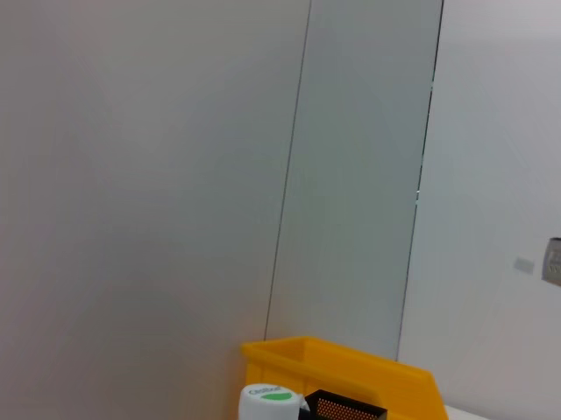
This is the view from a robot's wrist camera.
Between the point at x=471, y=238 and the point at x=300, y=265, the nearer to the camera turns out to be the point at x=300, y=265.
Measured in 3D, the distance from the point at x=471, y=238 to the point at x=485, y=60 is 0.328 meters.
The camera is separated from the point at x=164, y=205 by 0.554 meters.
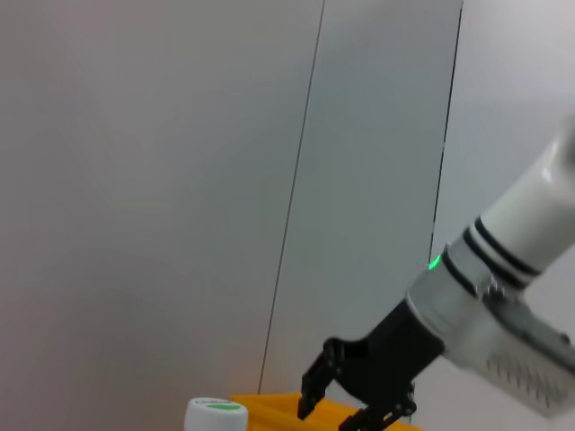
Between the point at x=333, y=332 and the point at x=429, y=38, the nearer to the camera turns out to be the point at x=333, y=332.
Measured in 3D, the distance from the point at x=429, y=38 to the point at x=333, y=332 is 0.560 meters.
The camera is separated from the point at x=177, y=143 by 0.585 meters.
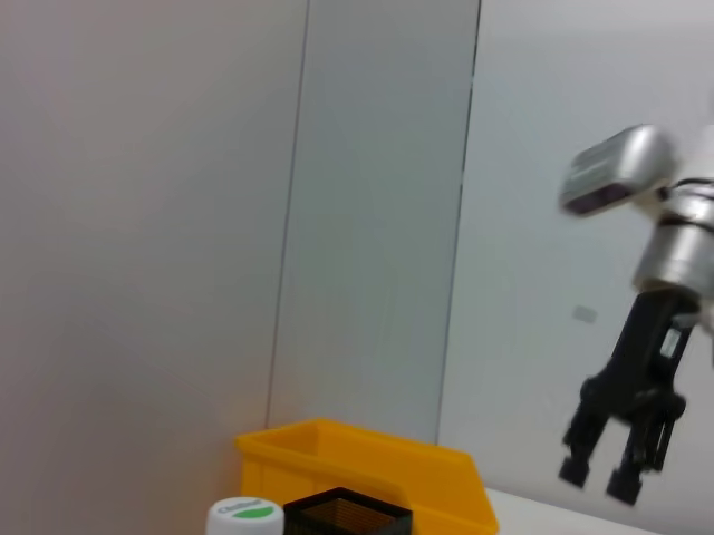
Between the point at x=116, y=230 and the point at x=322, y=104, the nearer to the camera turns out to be the point at x=116, y=230.
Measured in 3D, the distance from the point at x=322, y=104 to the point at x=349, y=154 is 0.075 meters.
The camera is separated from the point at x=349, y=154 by 0.791 meters.
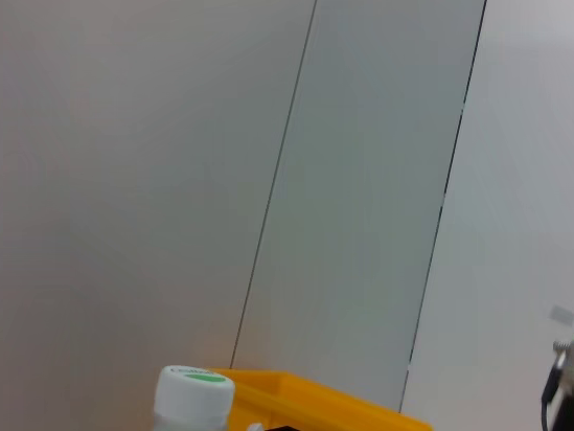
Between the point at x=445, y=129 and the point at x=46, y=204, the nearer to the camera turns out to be the point at x=46, y=204.
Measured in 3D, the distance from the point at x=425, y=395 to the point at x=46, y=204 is 0.697 meters.
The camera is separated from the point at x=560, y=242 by 0.929 meters.
